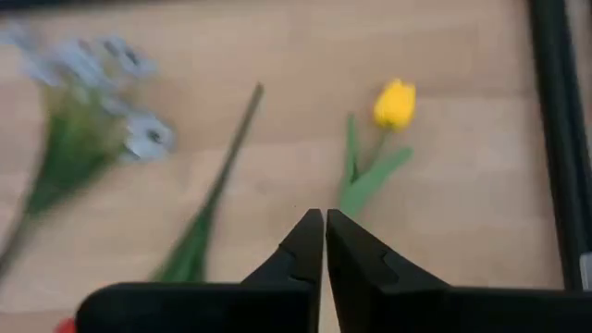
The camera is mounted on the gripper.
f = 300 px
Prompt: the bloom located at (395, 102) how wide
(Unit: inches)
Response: 1.3 inches

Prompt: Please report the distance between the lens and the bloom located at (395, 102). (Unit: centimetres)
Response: 26.2 centimetres

